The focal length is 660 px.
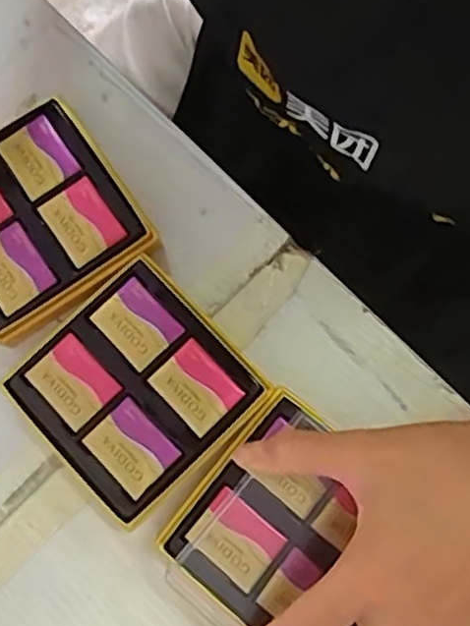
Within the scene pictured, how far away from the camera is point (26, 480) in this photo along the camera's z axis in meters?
0.347

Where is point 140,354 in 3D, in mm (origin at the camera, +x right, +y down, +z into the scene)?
(-47, 20, 329)

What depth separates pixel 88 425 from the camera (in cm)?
32.4

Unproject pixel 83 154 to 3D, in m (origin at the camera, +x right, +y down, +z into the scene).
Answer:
(-0.079, -0.083, 0.342)

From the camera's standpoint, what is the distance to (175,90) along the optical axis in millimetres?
569

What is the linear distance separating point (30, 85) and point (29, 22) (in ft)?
0.132

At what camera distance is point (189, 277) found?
1.182 feet

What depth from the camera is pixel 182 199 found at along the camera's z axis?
1.203 ft

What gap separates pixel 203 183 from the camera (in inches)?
14.55

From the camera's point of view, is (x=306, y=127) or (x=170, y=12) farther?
(x=170, y=12)

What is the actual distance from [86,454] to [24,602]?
87 millimetres

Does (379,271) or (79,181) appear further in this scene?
(379,271)

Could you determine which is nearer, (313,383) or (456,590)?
(456,590)

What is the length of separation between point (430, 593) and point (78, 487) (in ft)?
0.581

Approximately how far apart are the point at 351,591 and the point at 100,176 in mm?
225

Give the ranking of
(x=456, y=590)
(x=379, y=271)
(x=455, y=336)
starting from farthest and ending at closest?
(x=455, y=336)
(x=379, y=271)
(x=456, y=590)

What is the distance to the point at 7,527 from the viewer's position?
0.343 meters

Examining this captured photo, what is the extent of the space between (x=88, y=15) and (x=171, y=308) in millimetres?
682

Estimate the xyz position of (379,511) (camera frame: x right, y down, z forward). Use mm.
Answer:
(58, 80, 274)

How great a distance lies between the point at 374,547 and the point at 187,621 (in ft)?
0.390

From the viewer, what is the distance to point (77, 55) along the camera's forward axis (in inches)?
15.12

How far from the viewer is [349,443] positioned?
28.4 cm

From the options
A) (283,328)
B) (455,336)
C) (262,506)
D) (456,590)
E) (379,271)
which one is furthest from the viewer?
(455,336)
